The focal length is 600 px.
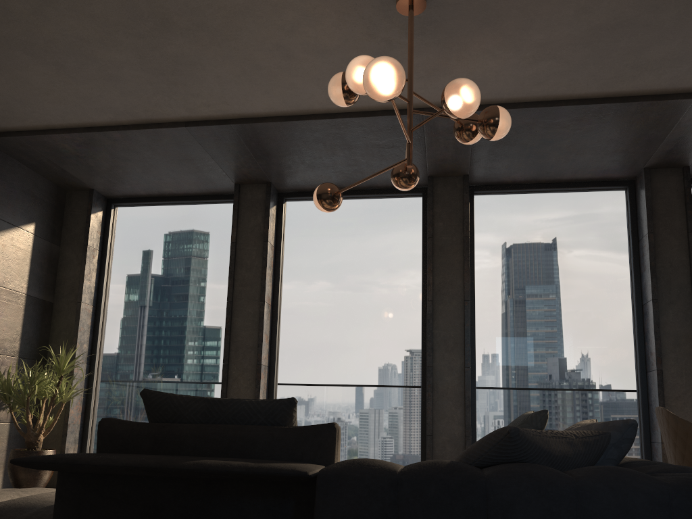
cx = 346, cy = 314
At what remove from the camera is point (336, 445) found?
1776 millimetres

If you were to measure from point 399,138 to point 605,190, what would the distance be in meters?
2.16

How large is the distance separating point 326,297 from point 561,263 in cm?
225

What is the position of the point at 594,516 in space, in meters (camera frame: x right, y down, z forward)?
(0.57, 0.47, 1.38)

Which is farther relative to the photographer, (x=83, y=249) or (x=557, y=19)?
(x=83, y=249)

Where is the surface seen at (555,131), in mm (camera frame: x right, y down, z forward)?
(1661, -1446, 4723)

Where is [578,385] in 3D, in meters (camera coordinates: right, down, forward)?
(2.09, 0.64, 5.37)

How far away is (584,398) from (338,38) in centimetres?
367

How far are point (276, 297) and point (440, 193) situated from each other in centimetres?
189

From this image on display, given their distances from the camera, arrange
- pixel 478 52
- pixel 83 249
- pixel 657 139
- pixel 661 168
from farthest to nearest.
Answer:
pixel 83 249
pixel 661 168
pixel 657 139
pixel 478 52

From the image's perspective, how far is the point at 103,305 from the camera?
627cm

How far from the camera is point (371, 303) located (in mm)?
5814

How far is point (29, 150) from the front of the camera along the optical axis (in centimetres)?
534

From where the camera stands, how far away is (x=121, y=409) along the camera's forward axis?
19.8ft

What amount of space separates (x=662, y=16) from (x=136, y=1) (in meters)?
3.04

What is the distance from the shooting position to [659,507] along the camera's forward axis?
1365 millimetres

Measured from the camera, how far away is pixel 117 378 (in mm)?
6104

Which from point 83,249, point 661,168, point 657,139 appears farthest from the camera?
point 83,249

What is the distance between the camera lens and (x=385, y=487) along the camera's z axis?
4.84 ft

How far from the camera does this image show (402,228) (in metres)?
5.90

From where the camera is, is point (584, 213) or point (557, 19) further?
point (584, 213)

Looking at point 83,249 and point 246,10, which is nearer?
point 246,10

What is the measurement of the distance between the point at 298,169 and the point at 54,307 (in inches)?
113
